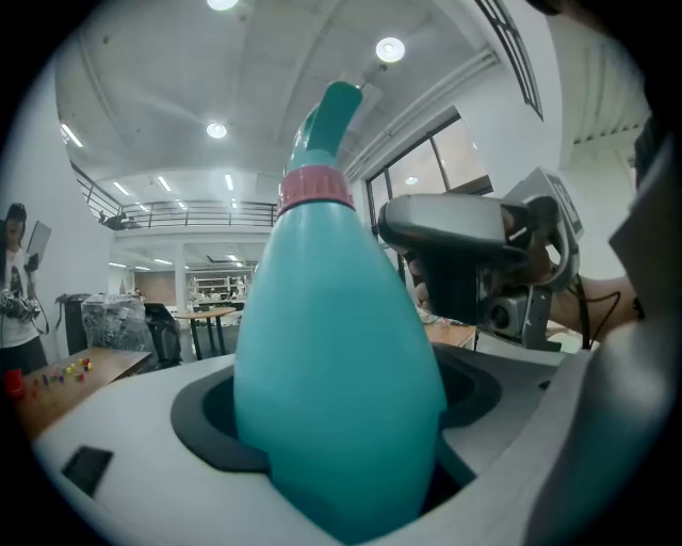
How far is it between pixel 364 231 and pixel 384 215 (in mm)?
30

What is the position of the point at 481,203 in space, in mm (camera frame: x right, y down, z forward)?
(75, -36, 67)

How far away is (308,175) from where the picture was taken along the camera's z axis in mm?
73

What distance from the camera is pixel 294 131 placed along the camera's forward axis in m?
2.607

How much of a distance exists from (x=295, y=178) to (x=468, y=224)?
0.093 m

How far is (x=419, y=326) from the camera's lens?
55 mm

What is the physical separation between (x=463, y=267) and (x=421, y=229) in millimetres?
42

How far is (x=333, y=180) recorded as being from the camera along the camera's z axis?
2.96 inches

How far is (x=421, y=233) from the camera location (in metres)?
0.079

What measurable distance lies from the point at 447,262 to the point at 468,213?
0.116 ft

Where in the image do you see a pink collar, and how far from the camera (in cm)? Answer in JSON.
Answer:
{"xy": [314, 187], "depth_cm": 7.4}

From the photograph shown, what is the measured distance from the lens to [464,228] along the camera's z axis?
0.071 meters

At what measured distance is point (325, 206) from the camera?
7.5 centimetres

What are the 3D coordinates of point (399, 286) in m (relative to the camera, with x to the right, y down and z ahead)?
(0.023, 0.006, 0.062)

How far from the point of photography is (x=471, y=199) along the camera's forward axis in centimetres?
7.3
